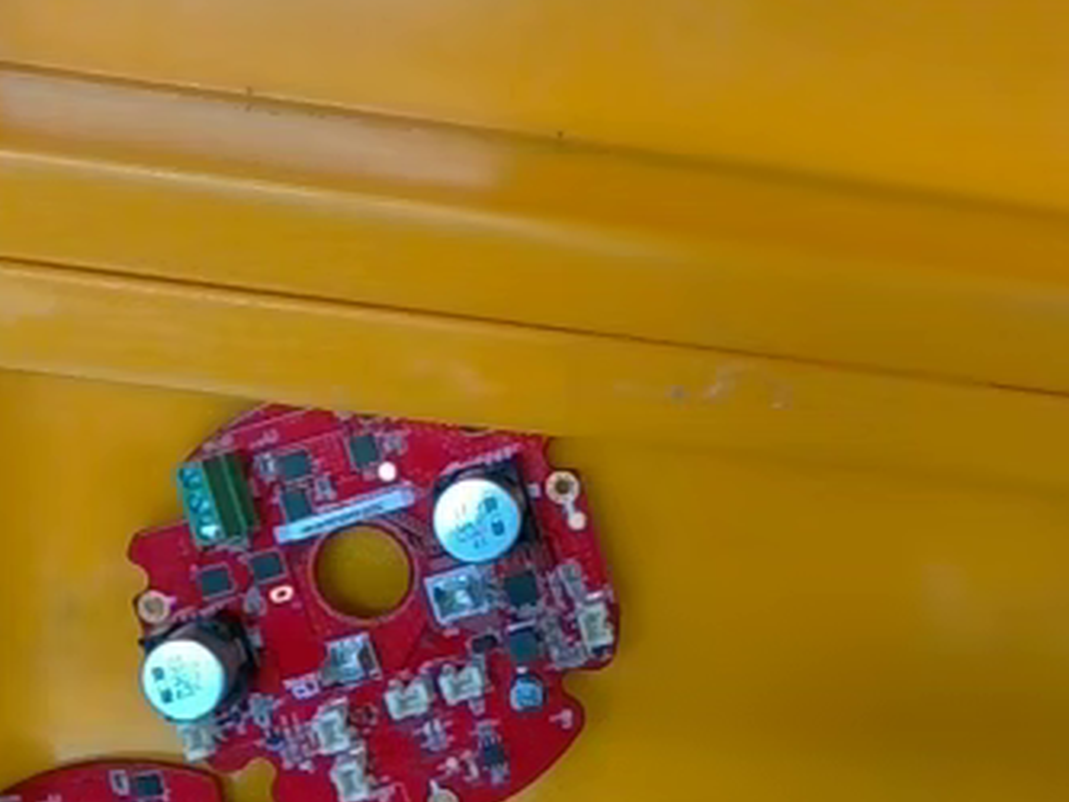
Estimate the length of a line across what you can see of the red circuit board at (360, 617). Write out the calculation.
Physical size ~ 9.5 cm
Opposite edges: (139, 617), (614, 617)
Size in pixels = 614 - 139 = 475 px
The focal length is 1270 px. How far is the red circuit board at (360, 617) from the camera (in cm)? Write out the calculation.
Depth = focal length * physical size / size in pixels = 1270 * 9.5 / 475 = 25.4 cm
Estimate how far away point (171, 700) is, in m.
0.24
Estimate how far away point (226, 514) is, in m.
0.24
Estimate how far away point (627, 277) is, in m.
0.17
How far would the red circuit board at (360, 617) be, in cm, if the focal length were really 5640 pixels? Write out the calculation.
Depth = focal length * physical size / size in pixels = 5640 * 9.5 / 475 = 112.8 cm
